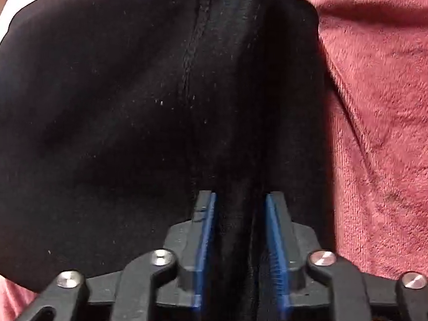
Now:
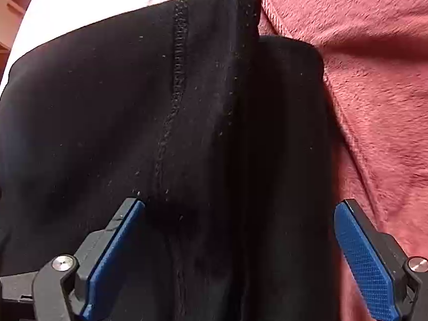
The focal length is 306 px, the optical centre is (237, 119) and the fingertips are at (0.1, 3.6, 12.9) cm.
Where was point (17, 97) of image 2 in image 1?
[19, 42]
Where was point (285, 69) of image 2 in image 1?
[290, 19]
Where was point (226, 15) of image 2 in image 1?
out of view
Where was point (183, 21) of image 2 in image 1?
out of view
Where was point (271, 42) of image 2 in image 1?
out of view
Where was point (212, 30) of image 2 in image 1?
out of view
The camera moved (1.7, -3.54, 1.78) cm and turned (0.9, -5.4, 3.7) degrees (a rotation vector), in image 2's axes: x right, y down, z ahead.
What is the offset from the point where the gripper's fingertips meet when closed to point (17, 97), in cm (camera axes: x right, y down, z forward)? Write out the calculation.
Same point in image 1: (19, 42)
Lens distortion: noticeable, but triangulation still works here
Without the rotation = (19, 42) rotated by (-0.9, 5.4, -3.7) degrees = (57, 64)
Parallax in x = 57 - 17 = 40 px
Pixels from centre = 57 - 237 = -180 px
Depth = (focal length · move right - pixels from centre · move ahead) / parallax = (306 · 1.7 - (-180) · 1.78) / 40 = (520.2 - (-320.4)) / 40 = 840.6 / 40 = 21.0 cm
Right of the camera ≈ -18.7 cm
Down from the camera ≈ -1.8 cm
Offset = (right, down, depth) - fingertips = (-18.7, -1.8, 21.0) - (0.1, 3.6, 12.9) = (-18.8, -5.4, 8.1) cm
Between the fingers? no
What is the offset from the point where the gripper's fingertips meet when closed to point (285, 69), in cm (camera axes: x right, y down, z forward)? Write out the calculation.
Same point in image 1: (290, 19)
Lens distortion: too large to triangulate
Depth ≈ 15.1 cm
Right of the camera = (x - centre x) · depth / focal length = (285 - 237) · 15.1 / 306 = 2.4 cm
Down from the camera = (y - centre y) · depth / focal length = (69 - 119) · 15.1 / 306 = -2.5 cm
Offset = (right, down, depth) - fingertips = (2.4, -2.5, 15.1) - (0.1, 3.6, 12.9) = (2.3, -6.1, 2.2) cm
Between the fingers? no
